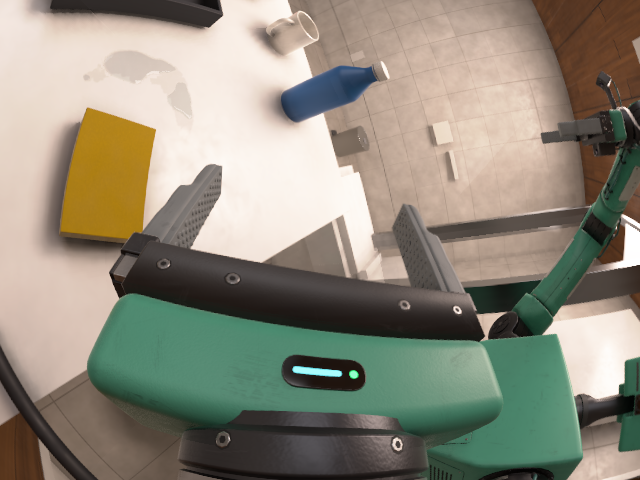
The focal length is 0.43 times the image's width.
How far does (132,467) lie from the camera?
69.9 centimetres

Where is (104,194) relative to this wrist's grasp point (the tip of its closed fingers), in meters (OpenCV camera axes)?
(-0.206, -0.019, 0.044)

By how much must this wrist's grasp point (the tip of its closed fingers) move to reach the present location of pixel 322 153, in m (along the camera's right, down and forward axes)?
(0.011, -0.183, 0.475)

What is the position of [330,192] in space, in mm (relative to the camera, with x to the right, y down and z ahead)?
(25, -114, 648)

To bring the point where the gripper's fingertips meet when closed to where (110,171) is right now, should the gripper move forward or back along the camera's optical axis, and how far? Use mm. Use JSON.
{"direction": "forward", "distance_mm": 50}

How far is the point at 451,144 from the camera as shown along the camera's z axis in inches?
96.97

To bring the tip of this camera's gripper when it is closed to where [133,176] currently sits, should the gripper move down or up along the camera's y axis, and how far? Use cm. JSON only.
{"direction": "up", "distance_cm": 4.1}

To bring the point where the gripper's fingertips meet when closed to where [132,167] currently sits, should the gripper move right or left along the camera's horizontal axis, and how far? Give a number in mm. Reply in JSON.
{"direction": "left", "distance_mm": 192}

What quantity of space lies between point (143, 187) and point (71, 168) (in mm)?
84

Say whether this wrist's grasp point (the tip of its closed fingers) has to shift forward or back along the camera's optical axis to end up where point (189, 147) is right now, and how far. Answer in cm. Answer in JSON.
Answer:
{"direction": "forward", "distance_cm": 16.9}

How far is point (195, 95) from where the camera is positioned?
34.0 centimetres

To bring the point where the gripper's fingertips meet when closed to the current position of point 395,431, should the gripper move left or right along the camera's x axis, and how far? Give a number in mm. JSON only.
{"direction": "right", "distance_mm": 20}

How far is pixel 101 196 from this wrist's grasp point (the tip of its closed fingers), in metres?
0.212

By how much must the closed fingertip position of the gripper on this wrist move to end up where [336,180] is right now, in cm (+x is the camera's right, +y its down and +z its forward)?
(4.6, -12.5, 51.9)

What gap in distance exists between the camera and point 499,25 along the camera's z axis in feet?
5.660

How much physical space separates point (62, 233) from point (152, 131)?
15.0 centimetres

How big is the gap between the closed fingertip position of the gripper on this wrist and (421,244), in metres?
0.070

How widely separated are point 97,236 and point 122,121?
126 mm

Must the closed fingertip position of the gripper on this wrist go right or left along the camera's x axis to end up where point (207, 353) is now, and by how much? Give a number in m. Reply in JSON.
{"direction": "left", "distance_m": 0.020}

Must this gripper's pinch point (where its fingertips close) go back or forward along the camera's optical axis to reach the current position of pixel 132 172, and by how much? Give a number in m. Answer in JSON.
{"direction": "forward", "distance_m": 0.071}
